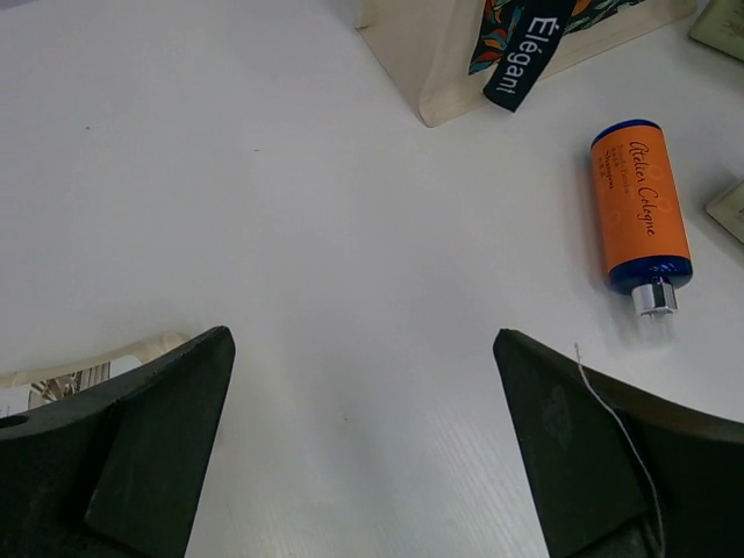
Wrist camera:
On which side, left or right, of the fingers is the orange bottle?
right
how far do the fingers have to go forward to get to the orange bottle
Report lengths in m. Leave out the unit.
0.181
